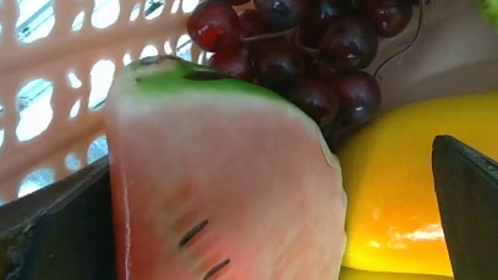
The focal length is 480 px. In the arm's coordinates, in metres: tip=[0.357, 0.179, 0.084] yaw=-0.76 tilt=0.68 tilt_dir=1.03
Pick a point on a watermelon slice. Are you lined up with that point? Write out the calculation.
Watermelon slice: at (226, 209)
Going straight down, the gripper lands at: (292, 147)
Gap right in the image ≈ -0.009 m
Gap up in the image ≈ -0.001 m
Image right, in the arm's axes = (cos(yaw), sin(yaw)) = (cos(-0.76), sin(-0.76)) = (0.725, -0.689)
Image up, in the arm's axes = (-sin(yaw), cos(yaw)) = (0.689, 0.725)
Move = gap right × image right + gap up × image up = -0.009 × (0.725, -0.689) + (-0.001) × (0.689, 0.725) = (-0.007, 0.005) m
Target = tip + move = (0.357, 0.179) + (-0.007, 0.005) = (0.350, 0.184) m
Length of the move = √((-0.007)² + 0.005²) = 0.009 m
Lined up (within 0.02 m)? 0.009 < 0.02, so yes
